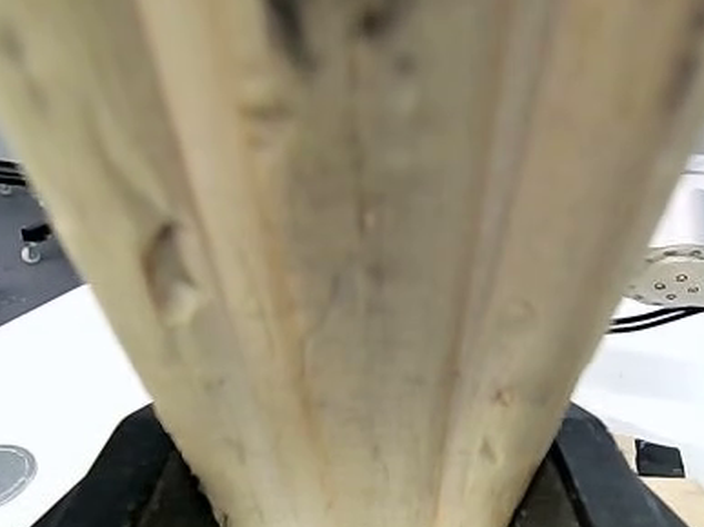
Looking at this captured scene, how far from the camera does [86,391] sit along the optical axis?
0.365m

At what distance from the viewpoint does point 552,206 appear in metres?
0.046

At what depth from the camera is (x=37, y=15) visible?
0.039m

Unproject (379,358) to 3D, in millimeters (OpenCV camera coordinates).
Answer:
(3, 9, 53)

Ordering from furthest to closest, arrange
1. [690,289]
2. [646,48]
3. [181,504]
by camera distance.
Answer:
[690,289], [181,504], [646,48]

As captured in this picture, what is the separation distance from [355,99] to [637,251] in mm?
28

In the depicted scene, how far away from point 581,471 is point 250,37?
0.054 metres

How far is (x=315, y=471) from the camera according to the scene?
0.202ft

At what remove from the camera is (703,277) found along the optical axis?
11.57 inches

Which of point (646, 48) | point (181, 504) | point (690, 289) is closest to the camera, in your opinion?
point (646, 48)

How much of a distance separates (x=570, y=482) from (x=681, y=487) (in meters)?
0.303

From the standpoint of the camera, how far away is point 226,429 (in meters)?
0.059

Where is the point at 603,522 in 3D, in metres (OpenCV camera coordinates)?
(0.026, 0.027, 0.053)

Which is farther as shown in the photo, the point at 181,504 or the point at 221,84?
the point at 181,504

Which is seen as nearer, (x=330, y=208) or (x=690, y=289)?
(x=330, y=208)

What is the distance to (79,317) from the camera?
1.484ft

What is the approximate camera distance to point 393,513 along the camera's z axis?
6.6 centimetres

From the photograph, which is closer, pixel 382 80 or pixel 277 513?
pixel 382 80

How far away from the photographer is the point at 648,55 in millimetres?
40

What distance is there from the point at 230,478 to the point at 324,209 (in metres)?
0.038

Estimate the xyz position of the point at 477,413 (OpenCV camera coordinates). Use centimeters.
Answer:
(1.3, 1.6, 5.6)

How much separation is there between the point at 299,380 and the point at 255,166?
0.022 metres

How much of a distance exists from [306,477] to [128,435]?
2.3 cm
